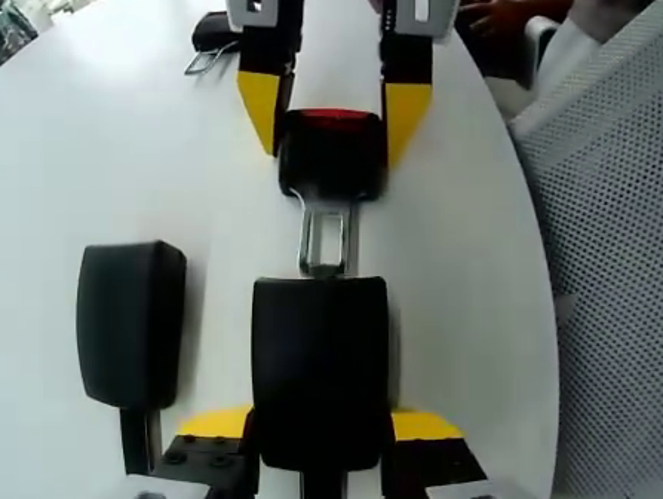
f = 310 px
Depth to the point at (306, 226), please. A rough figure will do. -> Around 14 cm.
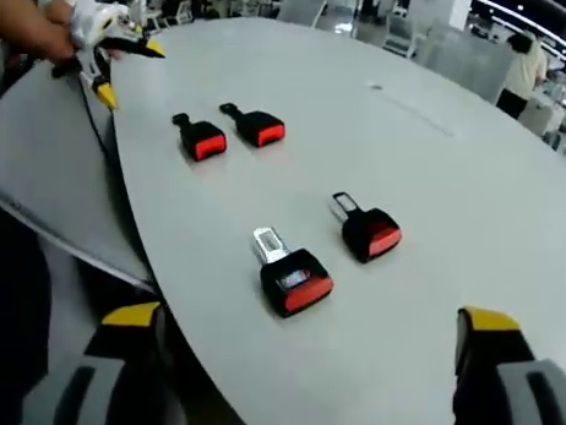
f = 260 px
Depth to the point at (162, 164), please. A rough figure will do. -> Around 32 cm.
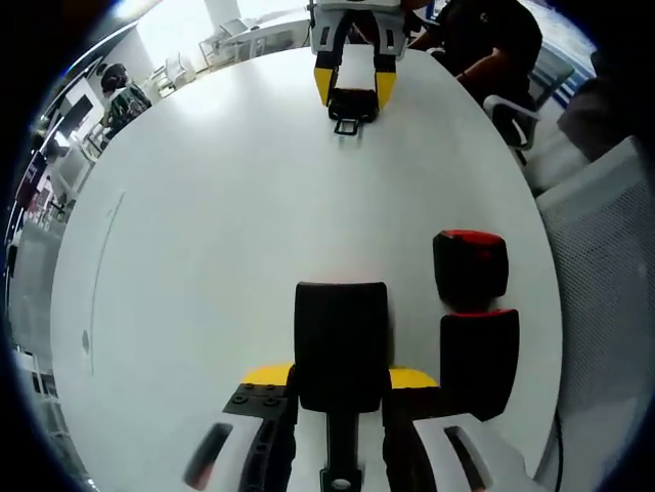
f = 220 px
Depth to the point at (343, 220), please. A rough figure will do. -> Around 16 cm.
